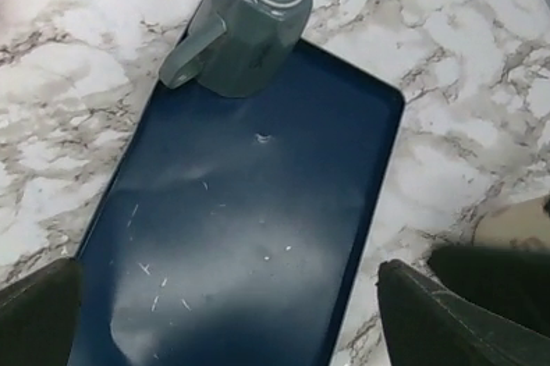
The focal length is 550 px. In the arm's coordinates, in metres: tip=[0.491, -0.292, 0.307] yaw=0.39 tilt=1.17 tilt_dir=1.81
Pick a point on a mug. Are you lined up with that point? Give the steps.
Mug: at (245, 25)
Going straight down, the gripper lands at: (121, 323)
Offset right in the picture ~ 0.064 m
Offset up in the picture ~ 0.201 m
Picture right, in the arm's axes = (cos(yaw), sin(yaw)) = (cos(0.39), sin(0.39)) = (0.925, 0.380)
Picture up, in the arm's axes = (-sin(yaw), cos(yaw)) = (-0.380, 0.925)
Move = offset right * picture right + offset up * picture up = 0.064 * (0.925, 0.380) + 0.201 * (-0.380, 0.925) = (-0.017, 0.210) m
Goal = tip + move = (0.491, -0.292) + (-0.017, 0.210) = (0.474, -0.082) m
Distance to move = sqrt((-0.017)**2 + 0.210**2) = 0.211 m
Lined up (within 0.02 m)? 0.211 >= 0.02, so no
